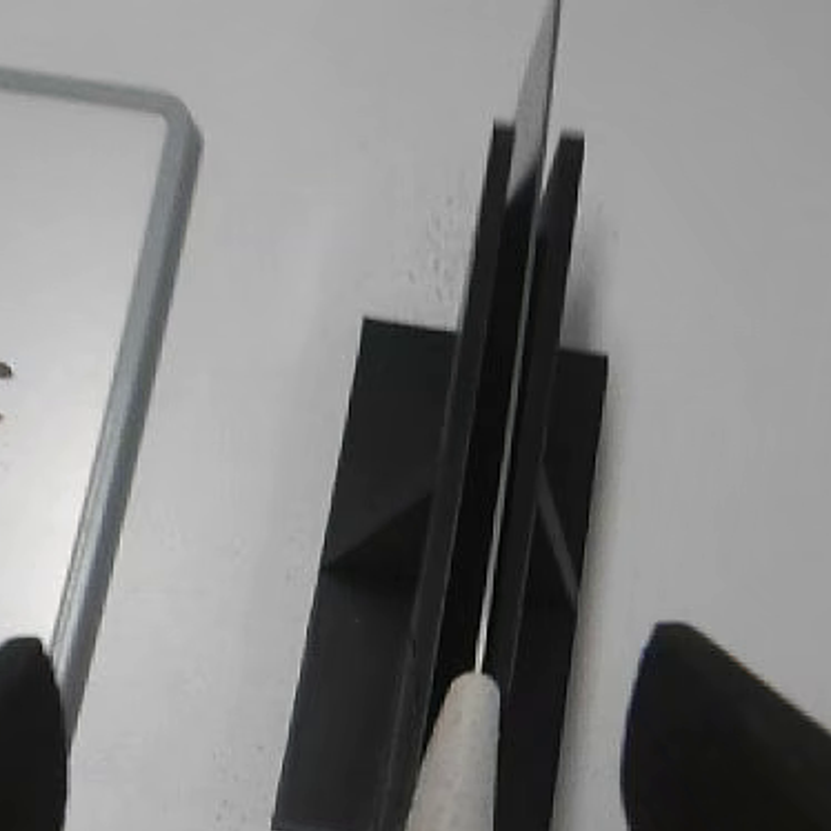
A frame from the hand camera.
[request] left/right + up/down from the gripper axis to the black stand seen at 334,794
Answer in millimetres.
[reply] left by 2, down by 136
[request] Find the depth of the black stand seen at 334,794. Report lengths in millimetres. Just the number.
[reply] 314
